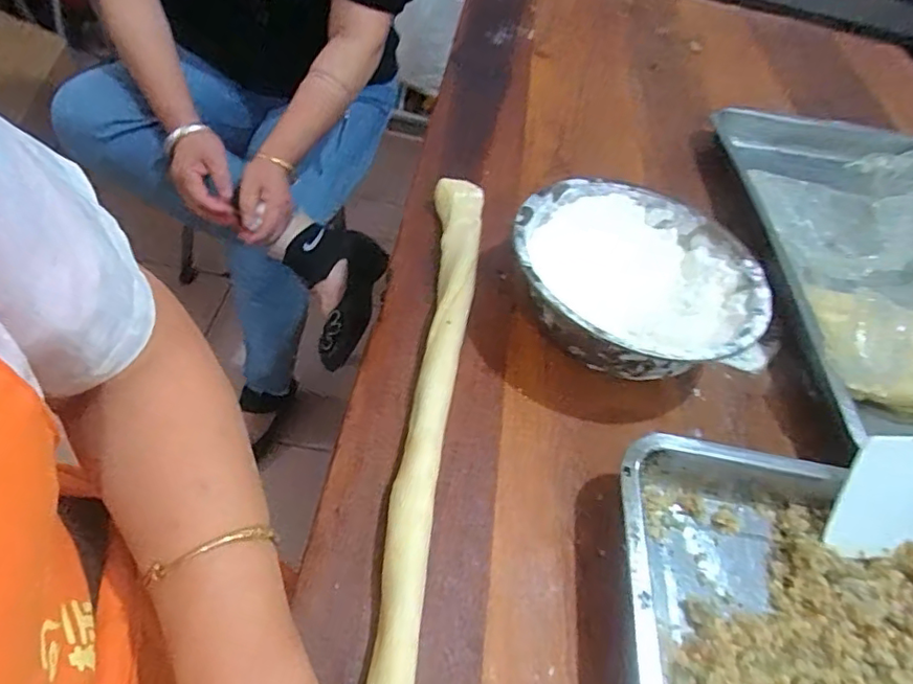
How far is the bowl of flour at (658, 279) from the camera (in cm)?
54.8
